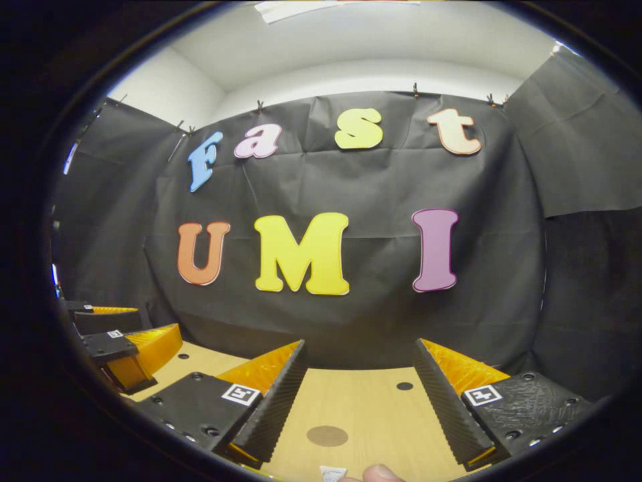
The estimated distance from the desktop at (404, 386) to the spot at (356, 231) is 654 millimetres.
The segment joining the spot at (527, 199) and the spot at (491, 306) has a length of 537 millimetres.
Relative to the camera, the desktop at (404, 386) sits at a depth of 535 millimetres.
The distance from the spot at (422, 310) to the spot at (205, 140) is 1468 millimetres.
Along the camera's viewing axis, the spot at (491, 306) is 582 millimetres out.
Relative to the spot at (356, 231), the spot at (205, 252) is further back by 132 millimetres.
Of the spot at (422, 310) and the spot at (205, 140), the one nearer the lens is the spot at (422, 310).
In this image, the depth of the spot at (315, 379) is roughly 648 millimetres.
